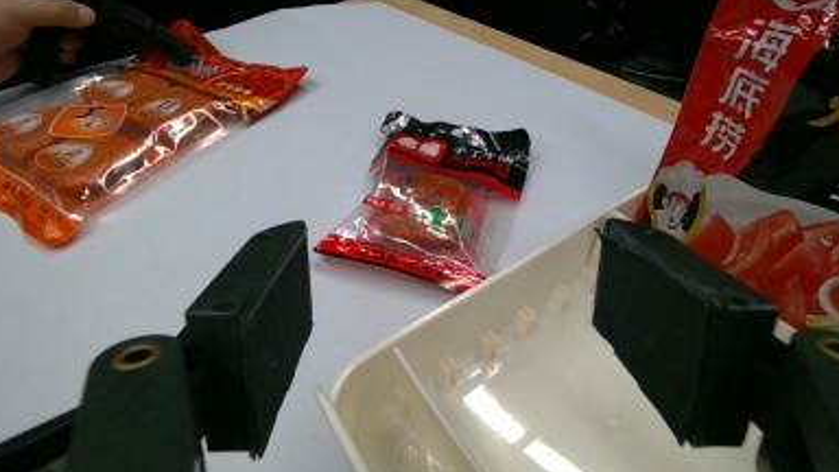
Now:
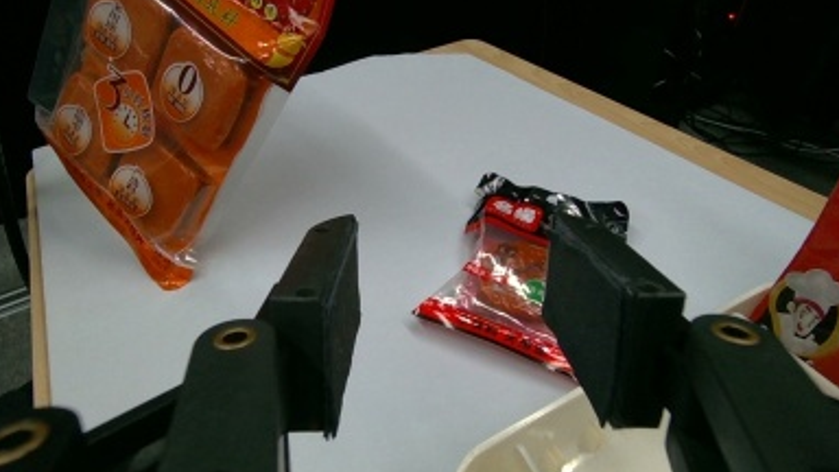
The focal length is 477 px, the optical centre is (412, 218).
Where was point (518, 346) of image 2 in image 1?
[419, 271]
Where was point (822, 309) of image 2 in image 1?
[688, 198]
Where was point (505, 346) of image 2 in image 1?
[405, 272]
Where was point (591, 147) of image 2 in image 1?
[499, 83]
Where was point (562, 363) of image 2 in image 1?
[461, 282]
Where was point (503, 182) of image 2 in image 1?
[409, 120]
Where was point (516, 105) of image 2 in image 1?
[427, 48]
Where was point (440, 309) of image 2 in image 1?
[341, 243]
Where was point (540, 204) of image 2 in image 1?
[446, 138]
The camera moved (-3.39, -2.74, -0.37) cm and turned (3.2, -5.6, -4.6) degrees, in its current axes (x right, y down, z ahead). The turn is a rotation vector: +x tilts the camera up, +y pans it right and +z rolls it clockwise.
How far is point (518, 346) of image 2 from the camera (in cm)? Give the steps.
Same point in image 1: (419, 271)
Lens distortion: small
Without the rotation = (419, 271) rotated by (-3.2, 5.6, 4.6) degrees = (461, 301)
Shift in x = 461 - 518 = -57 px
Pixels from centre = 461 - 412 = 49 px
Depth = (focal length * move right - pixels from centre * move ahead) / shift = (477 * (-3.39) - 49 * (-0.37)) / (-57) = (-1617.03 - (-18.13)) / (-57) = -1598.9 / (-57) = 28.1 cm
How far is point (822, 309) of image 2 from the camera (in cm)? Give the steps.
Same point in image 1: (688, 198)
Lens distortion: small
Without the rotation = (688, 198) rotated by (-3.2, 5.6, 4.6) degrees = (754, 250)
Shift in x = 754 - 822 = -68 px
Pixels from centre = 754 - 412 = 342 px
Depth = (focal length * move right - pixels from centre * move ahead) / shift = (477 * (-3.39) - 342 * (-0.37)) / (-68) = (-1617.03 - (-126.54)) / (-68) = -1490.49 / (-68) = 21.9 cm
